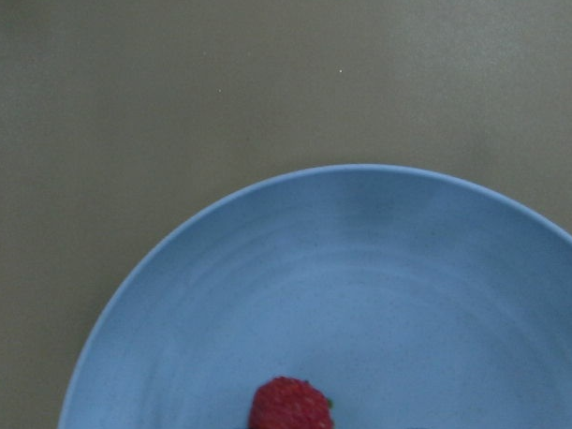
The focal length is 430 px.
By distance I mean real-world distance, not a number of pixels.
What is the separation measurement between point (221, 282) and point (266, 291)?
1.9 cm

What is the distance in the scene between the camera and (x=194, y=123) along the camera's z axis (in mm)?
213

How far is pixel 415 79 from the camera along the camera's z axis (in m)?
0.201

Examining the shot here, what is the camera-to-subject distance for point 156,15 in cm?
23.0

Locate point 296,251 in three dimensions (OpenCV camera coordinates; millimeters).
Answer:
(4, 16, 185)

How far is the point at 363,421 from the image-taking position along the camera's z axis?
172 mm

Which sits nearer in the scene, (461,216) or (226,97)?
(461,216)

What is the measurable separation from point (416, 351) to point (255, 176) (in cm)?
10.3

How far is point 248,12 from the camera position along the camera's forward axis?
0.728 feet

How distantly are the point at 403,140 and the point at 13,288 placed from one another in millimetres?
196

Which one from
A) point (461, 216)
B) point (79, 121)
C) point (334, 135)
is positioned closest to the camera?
point (461, 216)

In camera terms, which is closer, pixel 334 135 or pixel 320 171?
pixel 320 171

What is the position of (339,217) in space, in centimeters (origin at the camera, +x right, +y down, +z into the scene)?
(2.2, 0.1, 18.2)

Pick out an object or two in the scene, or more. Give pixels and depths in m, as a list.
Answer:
- strawberry (291, 410): 0.154 m
- plate (366, 271): 0.183 m

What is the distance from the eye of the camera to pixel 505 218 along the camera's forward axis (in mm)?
163

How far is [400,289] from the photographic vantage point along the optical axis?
18.0 cm

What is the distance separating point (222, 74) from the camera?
0.217m

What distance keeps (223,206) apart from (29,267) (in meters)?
0.108
